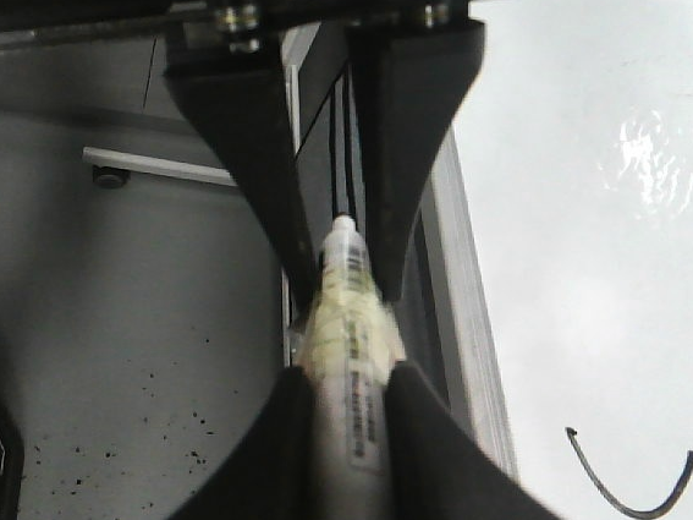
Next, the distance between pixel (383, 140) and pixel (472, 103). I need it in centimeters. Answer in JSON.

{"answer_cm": 27.5}

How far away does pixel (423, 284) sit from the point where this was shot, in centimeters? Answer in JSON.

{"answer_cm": 45.6}

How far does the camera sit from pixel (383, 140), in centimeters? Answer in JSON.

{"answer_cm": 12.7}

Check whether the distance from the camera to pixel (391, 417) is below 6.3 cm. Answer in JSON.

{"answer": false}

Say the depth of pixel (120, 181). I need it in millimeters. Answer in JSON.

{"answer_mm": 1173}

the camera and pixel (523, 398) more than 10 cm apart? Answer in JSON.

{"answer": true}

